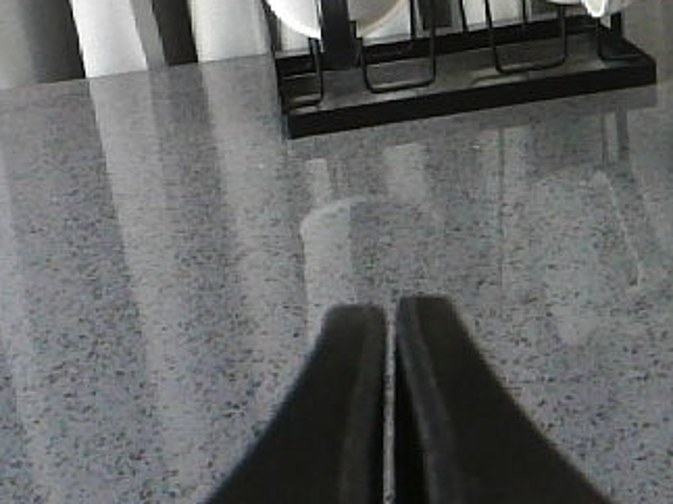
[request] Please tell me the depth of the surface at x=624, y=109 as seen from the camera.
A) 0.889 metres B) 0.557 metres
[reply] B
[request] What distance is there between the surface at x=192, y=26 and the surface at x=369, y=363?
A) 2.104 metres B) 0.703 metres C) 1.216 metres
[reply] B
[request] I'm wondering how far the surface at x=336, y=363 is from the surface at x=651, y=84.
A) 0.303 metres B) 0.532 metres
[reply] B
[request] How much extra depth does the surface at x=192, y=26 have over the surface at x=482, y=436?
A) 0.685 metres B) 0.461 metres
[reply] A
